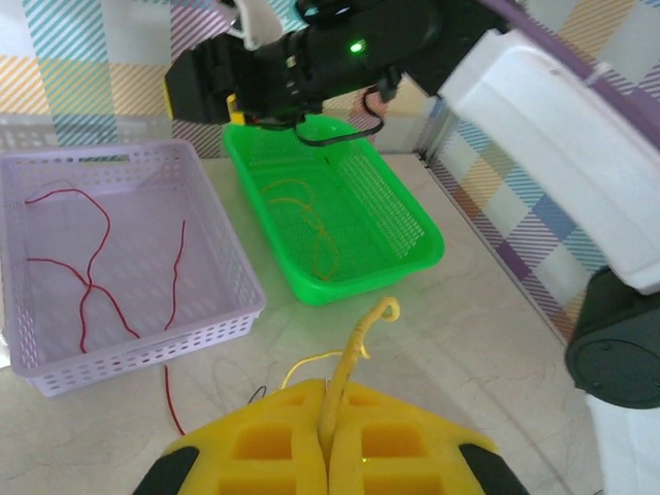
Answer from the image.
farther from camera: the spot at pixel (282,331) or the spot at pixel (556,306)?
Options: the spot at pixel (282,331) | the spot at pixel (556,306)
the spot at pixel (556,306)
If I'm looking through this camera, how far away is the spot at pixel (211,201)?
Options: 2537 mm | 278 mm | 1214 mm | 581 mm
581 mm
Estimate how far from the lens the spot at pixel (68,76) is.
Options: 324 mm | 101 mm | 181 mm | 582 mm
582 mm
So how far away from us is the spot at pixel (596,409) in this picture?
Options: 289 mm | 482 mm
289 mm
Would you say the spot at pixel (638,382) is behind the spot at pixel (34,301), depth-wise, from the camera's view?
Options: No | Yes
No
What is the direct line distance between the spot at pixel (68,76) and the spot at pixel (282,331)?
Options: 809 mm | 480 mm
480 mm
